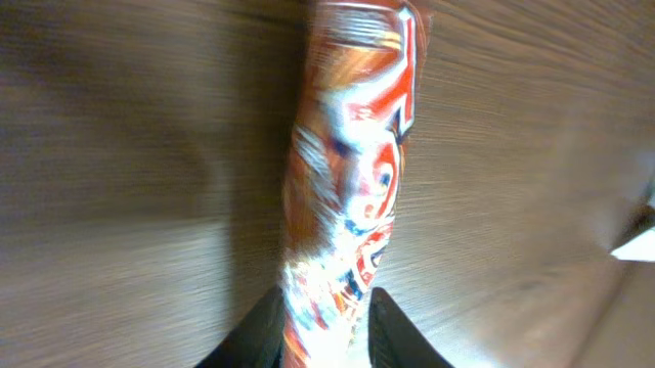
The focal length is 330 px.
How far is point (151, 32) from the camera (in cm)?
7.7
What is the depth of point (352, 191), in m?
0.08
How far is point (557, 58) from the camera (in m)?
0.18
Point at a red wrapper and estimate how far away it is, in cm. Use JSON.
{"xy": [369, 32], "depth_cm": 7.4}
